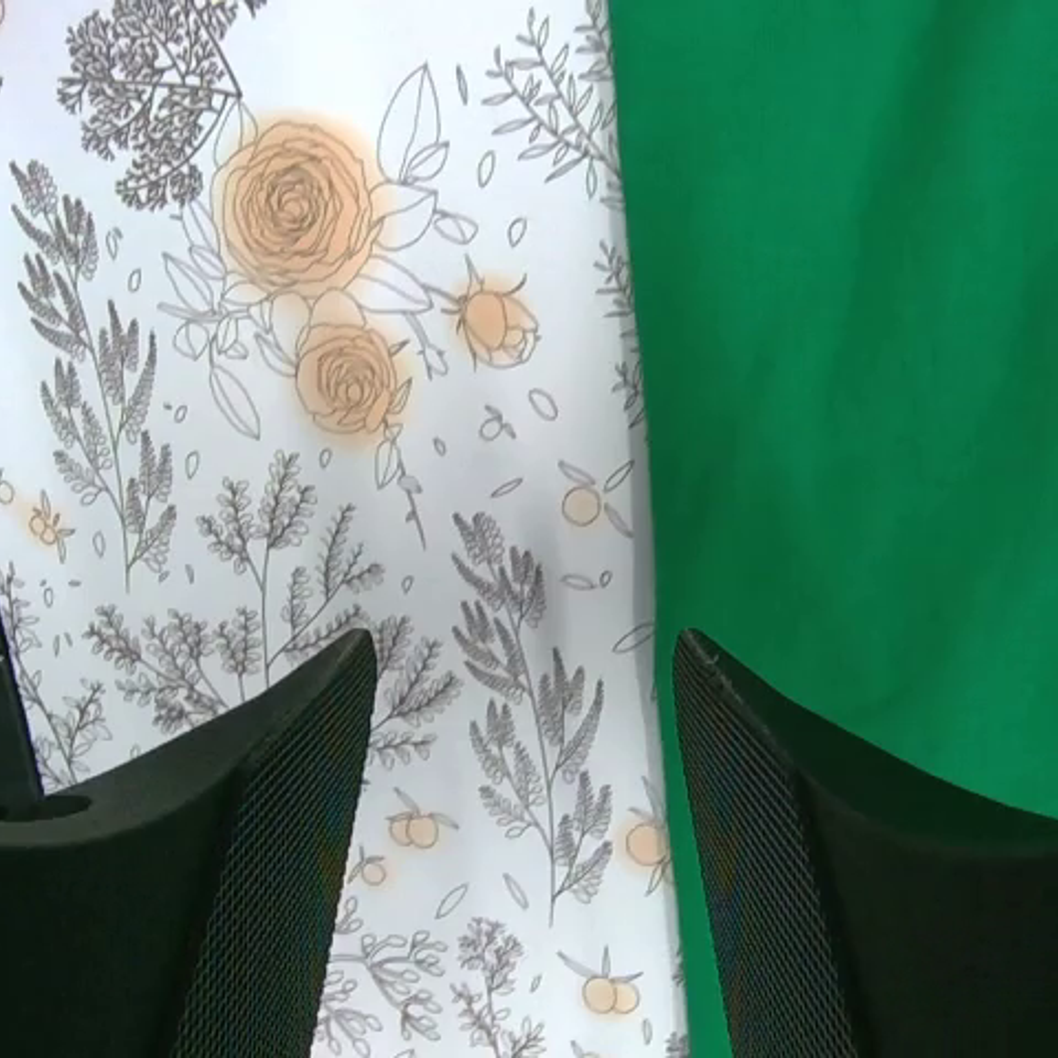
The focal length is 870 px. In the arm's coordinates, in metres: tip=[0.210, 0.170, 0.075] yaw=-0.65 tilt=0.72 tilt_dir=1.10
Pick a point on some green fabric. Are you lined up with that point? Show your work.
Green fabric: pixel (929, 225)
Where the gripper would land if lowered vertically: (567, 574)
Gap right in the image ≈ 0.076 m
Gap up in the image ≈ 0.078 m
Image right, in the arm's axes = (cos(yaw), sin(yaw)) = (cos(-0.65), sin(-0.65)) = (0.796, -0.605)
Image up, in the arm's axes = (-sin(yaw), cos(yaw)) = (0.605, 0.796)
Move = gap right × image right + gap up × image up = 0.076 × (0.796, -0.605) + 0.078 × (0.605, 0.796) = (0.108, 0.016) m
Goal = tip + move = (0.210, 0.170) + (0.108, 0.016) = (0.318, 0.186) m
Distance to move = √(0.108² + 0.016²) = 0.109 m
Lined up (within 0.02 m)? 0.109 ≥ 0.02, so no
